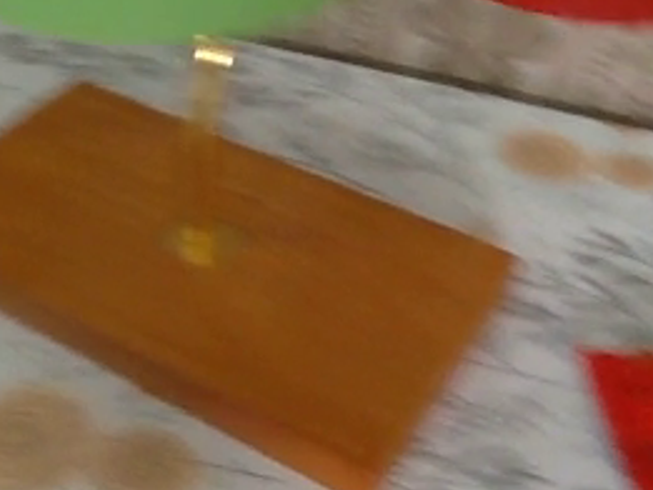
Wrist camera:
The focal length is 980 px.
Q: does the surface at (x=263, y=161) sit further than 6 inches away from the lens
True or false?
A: True.
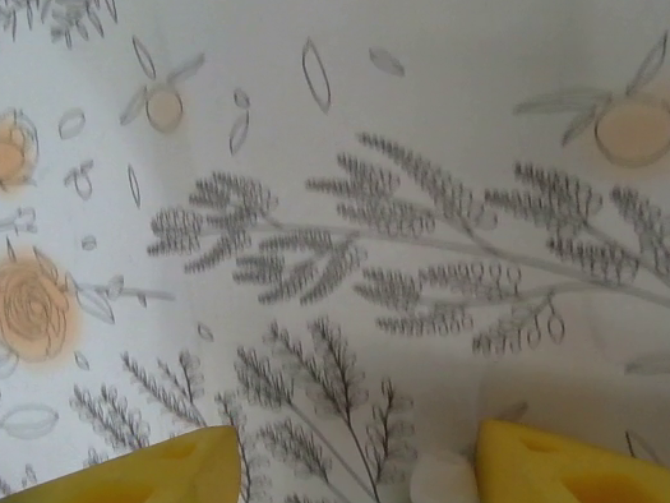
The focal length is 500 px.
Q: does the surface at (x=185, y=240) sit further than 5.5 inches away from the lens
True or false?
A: False.
